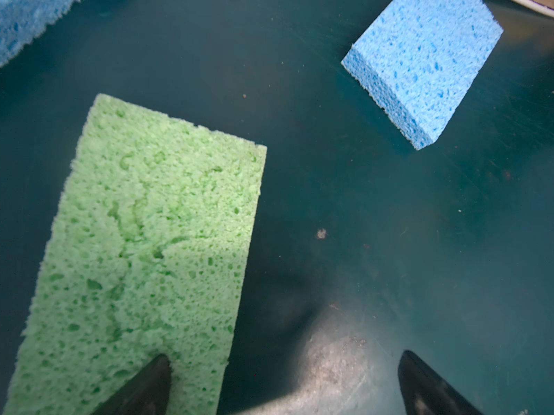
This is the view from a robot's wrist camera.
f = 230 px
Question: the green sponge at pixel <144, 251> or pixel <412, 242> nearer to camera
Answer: The green sponge at pixel <144, 251>.

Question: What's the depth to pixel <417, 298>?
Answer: 13.8 centimeters.

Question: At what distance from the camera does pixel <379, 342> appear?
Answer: 12.7 centimeters.

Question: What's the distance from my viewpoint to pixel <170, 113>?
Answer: 12.1 centimeters.

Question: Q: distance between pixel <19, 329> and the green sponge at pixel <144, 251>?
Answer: 6.0 centimeters.

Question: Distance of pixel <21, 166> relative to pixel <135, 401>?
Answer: 10.1 centimeters.

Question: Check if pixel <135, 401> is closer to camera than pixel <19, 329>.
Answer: Yes.

